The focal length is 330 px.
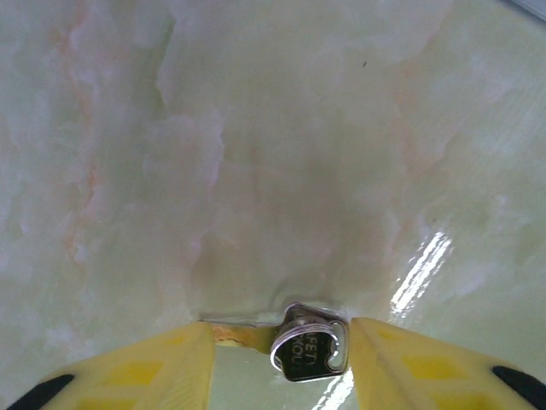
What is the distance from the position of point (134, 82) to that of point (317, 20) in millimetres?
57

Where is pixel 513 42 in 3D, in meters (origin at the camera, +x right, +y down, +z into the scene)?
(0.067, -0.046, 0.092)

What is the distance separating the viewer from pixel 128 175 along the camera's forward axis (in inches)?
4.13

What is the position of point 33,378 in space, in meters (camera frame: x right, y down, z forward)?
(-0.089, 0.063, 0.121)

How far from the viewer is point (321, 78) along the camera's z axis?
0.097 metres

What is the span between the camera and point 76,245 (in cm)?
11.0

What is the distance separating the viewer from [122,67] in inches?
3.90

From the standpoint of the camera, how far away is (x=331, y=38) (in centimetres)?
9.5

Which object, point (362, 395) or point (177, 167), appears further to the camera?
point (177, 167)

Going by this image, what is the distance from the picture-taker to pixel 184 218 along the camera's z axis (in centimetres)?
10.6

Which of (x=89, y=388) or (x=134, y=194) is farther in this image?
(x=134, y=194)

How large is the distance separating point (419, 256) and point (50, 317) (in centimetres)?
12.7

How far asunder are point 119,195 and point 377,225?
8.2 cm

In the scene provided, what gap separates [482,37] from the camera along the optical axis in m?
0.092

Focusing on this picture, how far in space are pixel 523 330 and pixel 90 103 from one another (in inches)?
6.13

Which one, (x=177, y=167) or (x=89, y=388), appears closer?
(x=89, y=388)

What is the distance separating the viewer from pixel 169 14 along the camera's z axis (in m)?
0.096

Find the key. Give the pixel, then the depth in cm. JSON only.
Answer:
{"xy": [309, 346], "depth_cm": 10.7}
